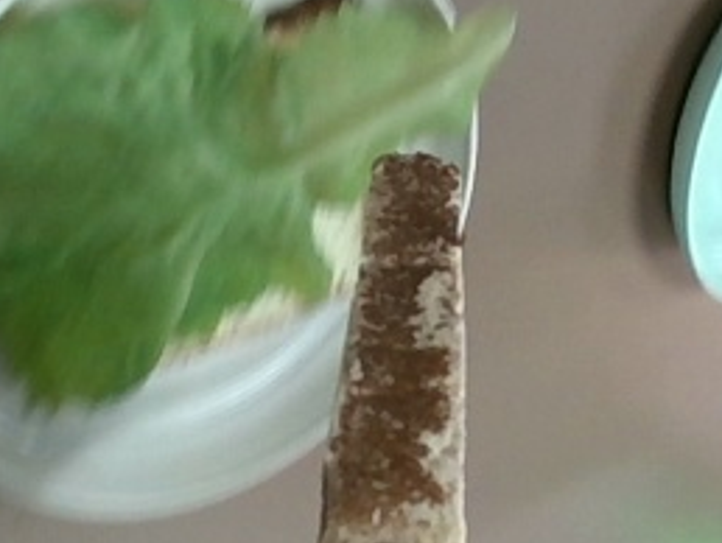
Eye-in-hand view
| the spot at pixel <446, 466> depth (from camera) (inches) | 6 |
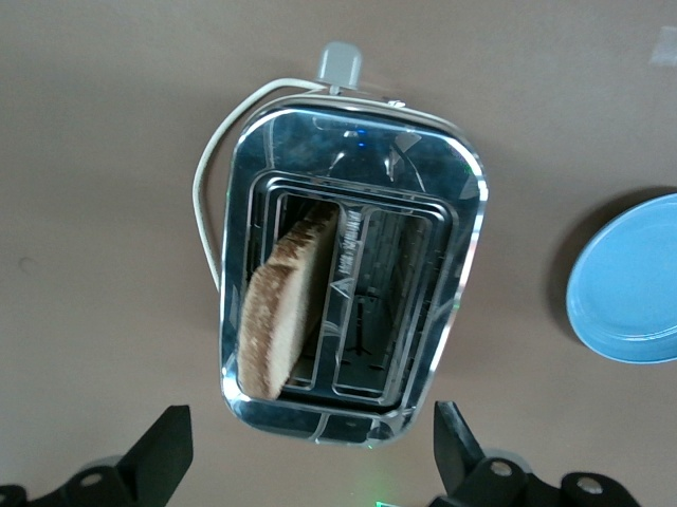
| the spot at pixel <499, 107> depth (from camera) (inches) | 15 |
